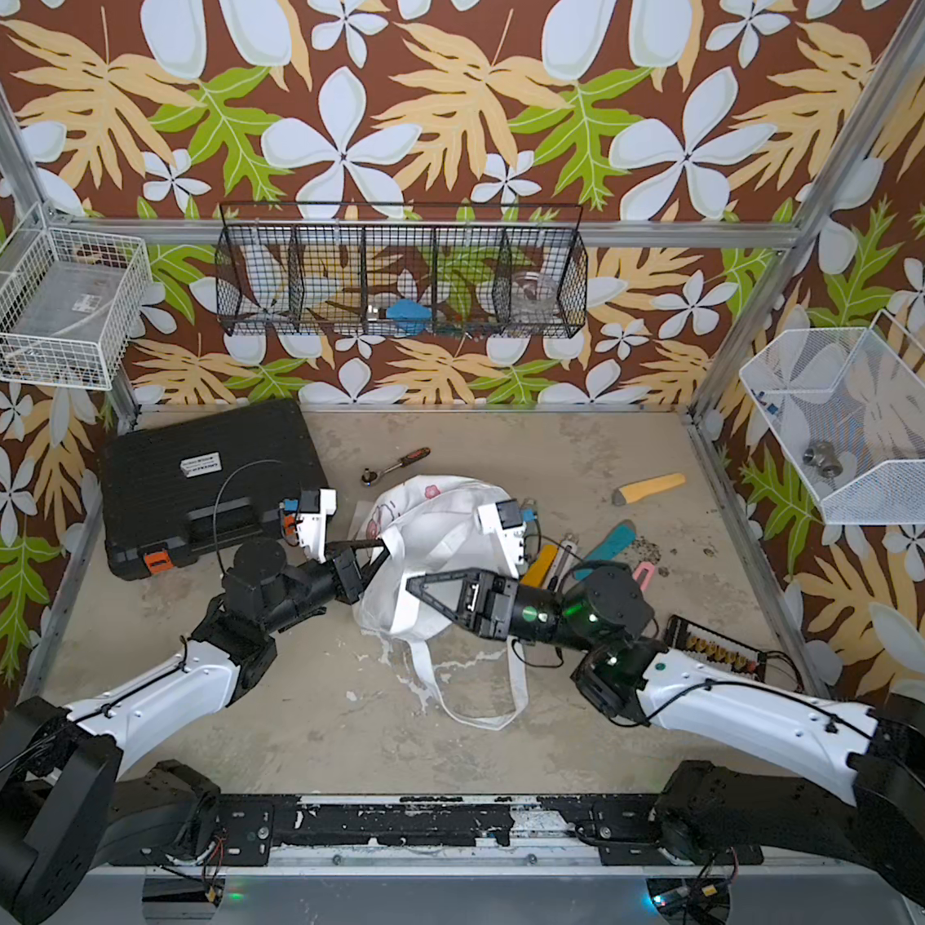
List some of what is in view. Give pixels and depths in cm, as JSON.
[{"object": "black tool case", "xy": [197, 485], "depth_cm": 102.7}, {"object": "metal base rail", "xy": [299, 831], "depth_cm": 76.8}, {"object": "white wire basket", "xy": [59, 303], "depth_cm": 86.2}, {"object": "black wire basket", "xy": [299, 283], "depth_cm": 100.5}, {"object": "blue object in basket", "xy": [406, 313], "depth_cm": 94.6}]
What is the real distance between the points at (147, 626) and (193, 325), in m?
0.545
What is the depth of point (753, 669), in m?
0.876
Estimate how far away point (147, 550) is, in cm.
94.6
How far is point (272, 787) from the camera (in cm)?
79.5
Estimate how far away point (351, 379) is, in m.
1.223
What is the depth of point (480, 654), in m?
0.910
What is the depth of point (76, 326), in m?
0.832
